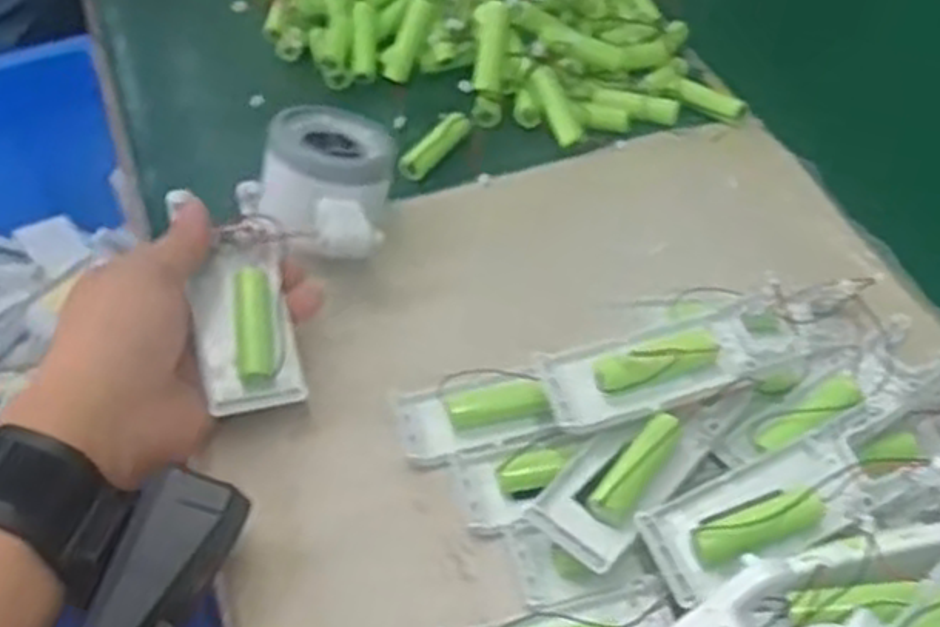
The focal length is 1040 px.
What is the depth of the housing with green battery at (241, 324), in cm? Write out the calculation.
Edges: (228, 237), (258, 411)
Physical size ~ 7.6 cm
Size in the image = sqrt((258 - 228)**2 + (411 - 237)**2) = 177 px
Distance from the camera = focal length * physical size / size in the image = 1040 * 7.6 / 177 = 44.7 cm
